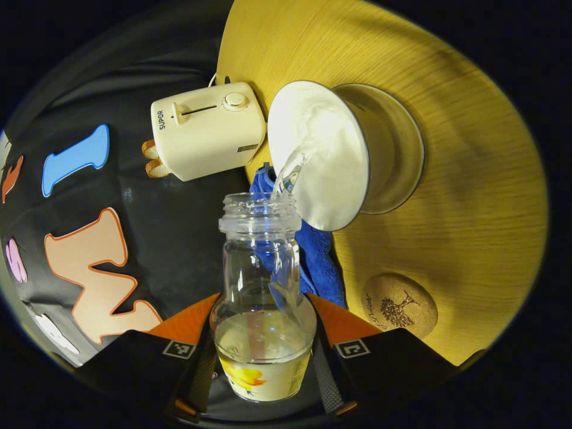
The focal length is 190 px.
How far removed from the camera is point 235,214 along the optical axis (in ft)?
0.28

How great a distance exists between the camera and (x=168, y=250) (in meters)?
0.35

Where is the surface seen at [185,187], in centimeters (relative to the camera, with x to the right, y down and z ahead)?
(-22.6, -7.2, 38.5)

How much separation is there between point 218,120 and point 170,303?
0.44 metres

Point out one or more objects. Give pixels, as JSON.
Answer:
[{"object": "water bottle", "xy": [263, 286]}, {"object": "teacup", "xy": [321, 152]}]

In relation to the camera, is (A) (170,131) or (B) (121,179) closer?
(A) (170,131)

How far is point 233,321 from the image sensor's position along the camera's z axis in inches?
3.13

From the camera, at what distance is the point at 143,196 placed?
0.34 meters

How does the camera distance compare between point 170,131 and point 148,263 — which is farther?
point 148,263

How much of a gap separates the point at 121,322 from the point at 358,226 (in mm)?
561

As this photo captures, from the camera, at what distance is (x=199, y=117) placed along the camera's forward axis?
0.638 ft

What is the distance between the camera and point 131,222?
1.047 ft

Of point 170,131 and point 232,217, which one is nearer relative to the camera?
point 232,217

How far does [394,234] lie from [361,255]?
5.6 centimetres

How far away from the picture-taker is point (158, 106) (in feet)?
0.54

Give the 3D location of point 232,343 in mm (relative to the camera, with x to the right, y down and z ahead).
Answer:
(-24, 73, 72)

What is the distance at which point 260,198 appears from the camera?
0.09 m

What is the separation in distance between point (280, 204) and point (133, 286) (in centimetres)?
44.2
